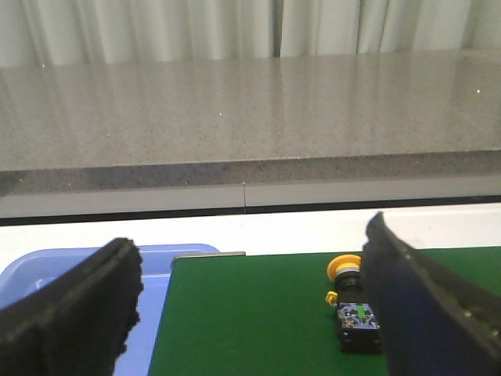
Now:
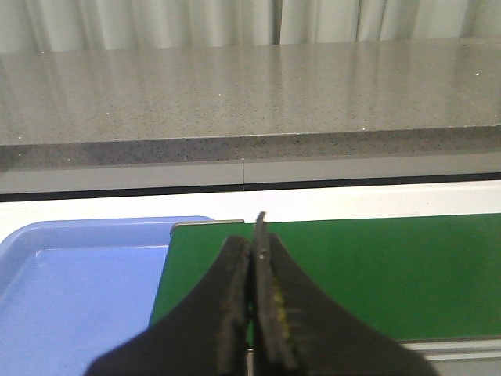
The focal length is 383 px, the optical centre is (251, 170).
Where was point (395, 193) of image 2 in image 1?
[397, 216]
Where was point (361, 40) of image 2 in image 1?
[361, 52]
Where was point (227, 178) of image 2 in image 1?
[228, 202]
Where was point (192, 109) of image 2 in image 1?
[193, 130]
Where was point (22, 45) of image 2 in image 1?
[22, 59]
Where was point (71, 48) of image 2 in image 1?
[72, 61]
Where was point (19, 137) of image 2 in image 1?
[20, 161]
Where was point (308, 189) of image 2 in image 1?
[309, 212]
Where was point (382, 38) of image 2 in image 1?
[382, 50]
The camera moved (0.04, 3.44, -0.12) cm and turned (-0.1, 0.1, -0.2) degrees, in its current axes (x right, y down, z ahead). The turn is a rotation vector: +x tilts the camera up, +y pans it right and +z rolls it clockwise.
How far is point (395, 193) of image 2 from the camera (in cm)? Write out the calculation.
Same point in image 1: (397, 216)
Lens distortion: small
Without the rotation = (397, 216) rotated by (0.1, -0.1, 0.2) degrees = (396, 216)
Disparity in y = 216 - 193 = 23 px
Pixels from centre = 216 - 170 = 46 px
Depth = (focal length * move down - pixels from centre * move ahead) / disparity = (383 * 3.44 - 46 * (-0.12)) / 23 = (1317.52 - (-5.52)) / 23 = 1323.04 / 23 = 57.5 cm
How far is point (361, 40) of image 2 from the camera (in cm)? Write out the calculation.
Same point in image 1: (361, 52)
Lens distortion: small
Without the rotation = (361, 52) rotated by (0.1, -0.1, 0.2) degrees = (361, 52)
Disparity in y = 52 - 40 = 12 px
Pixels from centre = 52 - 170 = -118 px
Depth = (focal length * move down - pixels from centre * move ahead) / disparity = (383 * 3.44 - (-118) * (-0.12)) / 12 = (1317.52 - 14.16) / 12 = 1303.36 / 12 = 108.6 cm
